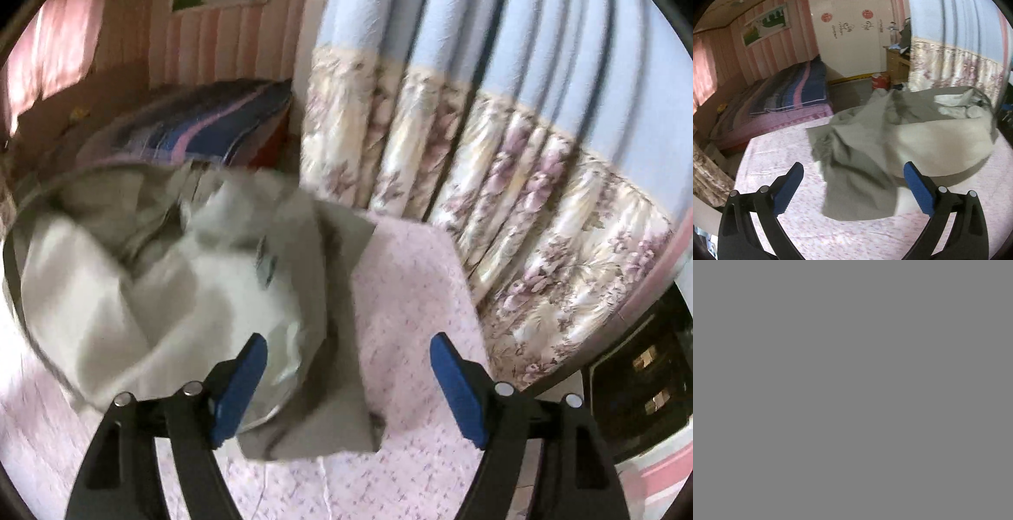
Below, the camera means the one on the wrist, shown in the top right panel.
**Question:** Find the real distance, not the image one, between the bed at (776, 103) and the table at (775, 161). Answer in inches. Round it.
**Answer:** 39

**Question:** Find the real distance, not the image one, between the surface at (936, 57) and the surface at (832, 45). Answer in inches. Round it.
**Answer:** 85

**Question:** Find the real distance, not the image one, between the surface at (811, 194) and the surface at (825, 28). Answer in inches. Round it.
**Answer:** 96

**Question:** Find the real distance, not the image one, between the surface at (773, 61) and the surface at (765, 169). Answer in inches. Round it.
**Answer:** 121

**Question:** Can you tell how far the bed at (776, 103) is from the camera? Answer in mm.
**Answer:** 1072

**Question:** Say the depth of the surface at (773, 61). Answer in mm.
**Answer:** 2219

